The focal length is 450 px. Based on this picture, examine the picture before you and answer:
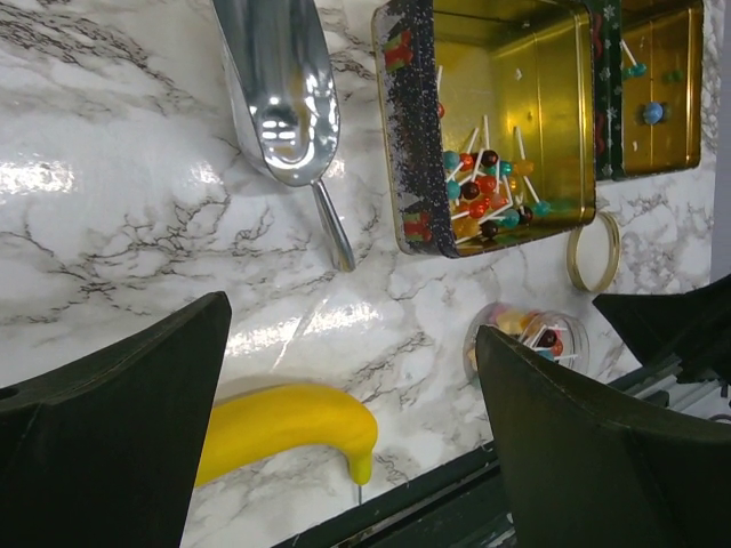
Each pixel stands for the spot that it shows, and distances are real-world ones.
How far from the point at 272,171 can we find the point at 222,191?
36 millimetres

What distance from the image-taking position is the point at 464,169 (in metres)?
0.34

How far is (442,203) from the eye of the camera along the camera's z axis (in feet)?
0.90

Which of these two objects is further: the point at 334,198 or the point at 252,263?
the point at 334,198

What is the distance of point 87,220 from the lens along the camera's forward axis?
21.5cm

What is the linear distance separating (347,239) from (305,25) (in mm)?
129

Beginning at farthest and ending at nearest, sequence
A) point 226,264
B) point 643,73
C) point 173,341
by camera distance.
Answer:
point 643,73
point 226,264
point 173,341

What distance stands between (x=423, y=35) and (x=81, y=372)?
0.820 ft

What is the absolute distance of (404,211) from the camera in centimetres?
30.7

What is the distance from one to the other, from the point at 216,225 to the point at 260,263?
34mm

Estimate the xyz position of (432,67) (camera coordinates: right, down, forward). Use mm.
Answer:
(37, -123, 258)

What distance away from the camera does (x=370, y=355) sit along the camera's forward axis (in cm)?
31.9

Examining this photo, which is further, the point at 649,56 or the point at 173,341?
the point at 649,56

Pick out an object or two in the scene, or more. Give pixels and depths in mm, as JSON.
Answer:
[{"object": "open gold tin", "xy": [400, 126], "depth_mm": 292}]

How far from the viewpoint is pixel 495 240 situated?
13.61 inches

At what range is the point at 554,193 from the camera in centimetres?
38.7

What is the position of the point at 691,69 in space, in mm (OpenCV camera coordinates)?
(341, -222, 467)

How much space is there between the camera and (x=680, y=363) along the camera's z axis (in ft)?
1.19
